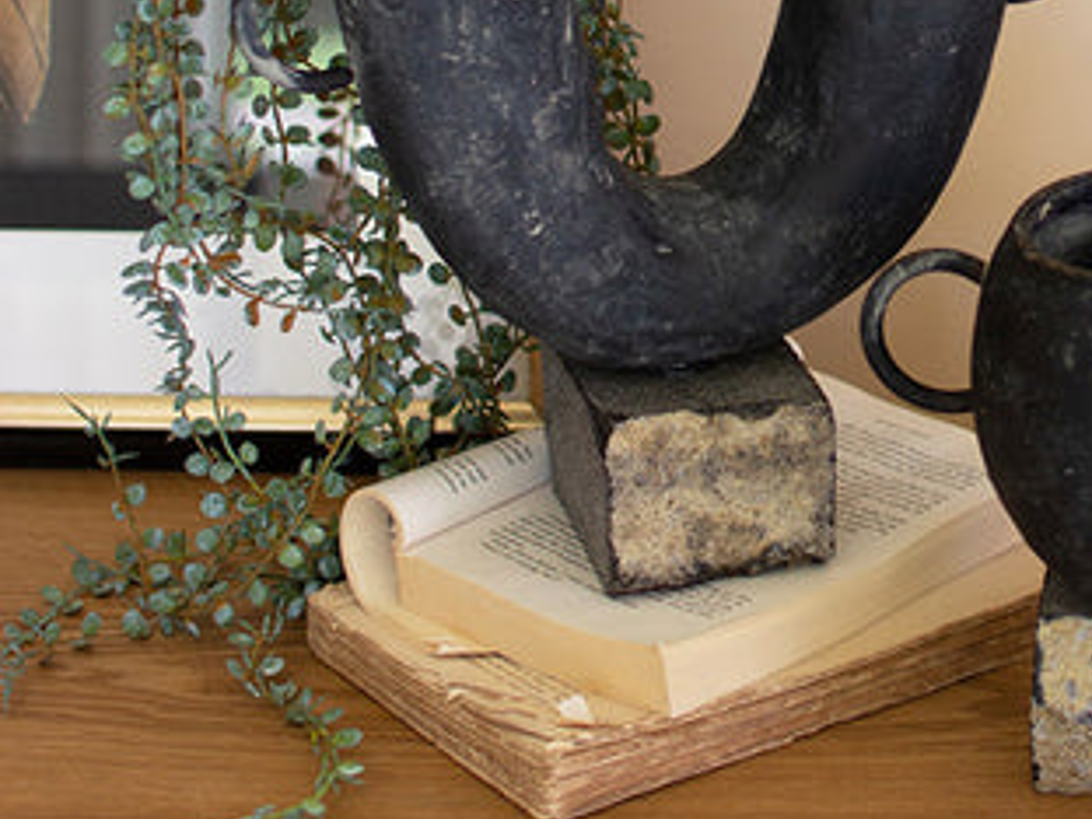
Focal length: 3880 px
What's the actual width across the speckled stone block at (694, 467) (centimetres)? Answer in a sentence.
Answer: The width across the speckled stone block at (694, 467) works out to 7 cm.
